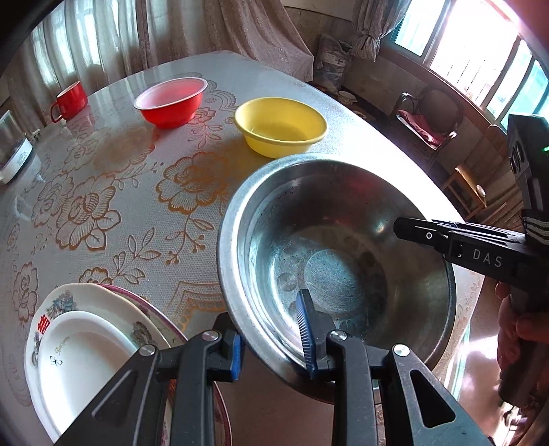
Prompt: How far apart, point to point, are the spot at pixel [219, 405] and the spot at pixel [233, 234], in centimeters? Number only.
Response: 11.7

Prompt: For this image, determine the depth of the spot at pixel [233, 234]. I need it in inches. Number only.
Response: 4.1

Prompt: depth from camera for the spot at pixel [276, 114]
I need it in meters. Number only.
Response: 0.262

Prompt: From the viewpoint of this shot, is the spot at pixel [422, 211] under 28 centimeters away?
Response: yes

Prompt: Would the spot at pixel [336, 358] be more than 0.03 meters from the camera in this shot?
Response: yes

